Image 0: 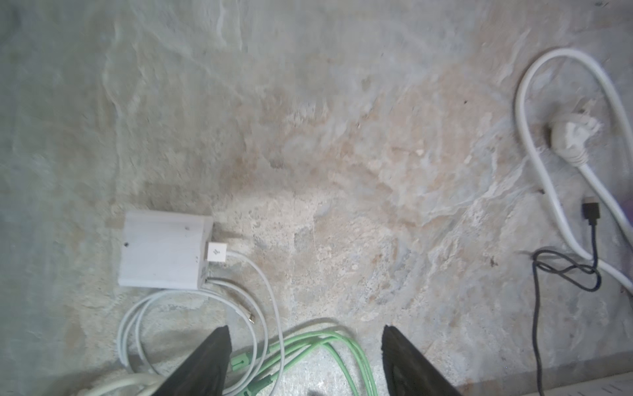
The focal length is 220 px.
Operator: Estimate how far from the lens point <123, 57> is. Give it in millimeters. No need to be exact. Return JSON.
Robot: {"answer_mm": 178}
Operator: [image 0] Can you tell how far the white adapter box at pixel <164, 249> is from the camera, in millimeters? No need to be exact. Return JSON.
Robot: {"answer_mm": 154}
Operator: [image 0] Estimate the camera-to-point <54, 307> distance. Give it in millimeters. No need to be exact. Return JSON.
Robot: {"answer_mm": 165}
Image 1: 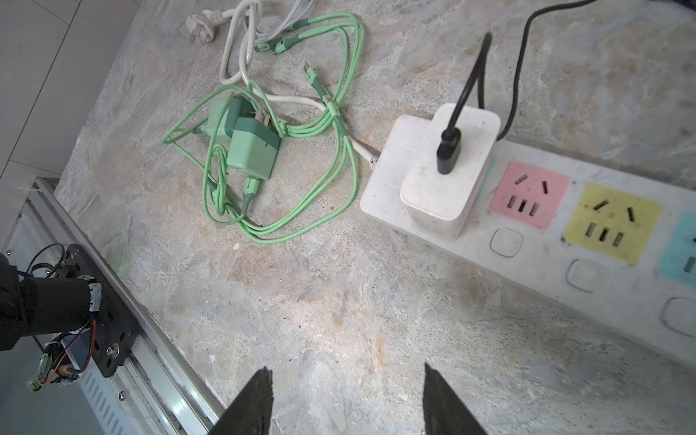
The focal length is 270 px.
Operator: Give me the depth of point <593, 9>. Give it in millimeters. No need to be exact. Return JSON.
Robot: {"answer_mm": 205}
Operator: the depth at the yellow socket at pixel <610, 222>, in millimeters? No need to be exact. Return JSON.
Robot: {"answer_mm": 151}
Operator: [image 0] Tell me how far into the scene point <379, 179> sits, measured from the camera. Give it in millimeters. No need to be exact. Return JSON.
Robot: {"answer_mm": 209}
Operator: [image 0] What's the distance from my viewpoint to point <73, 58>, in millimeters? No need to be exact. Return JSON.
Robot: {"answer_mm": 172}
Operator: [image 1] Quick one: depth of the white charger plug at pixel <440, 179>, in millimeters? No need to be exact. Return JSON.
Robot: {"answer_mm": 133}
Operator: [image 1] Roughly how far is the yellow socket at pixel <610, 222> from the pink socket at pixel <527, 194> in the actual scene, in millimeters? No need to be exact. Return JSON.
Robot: {"answer_mm": 42}
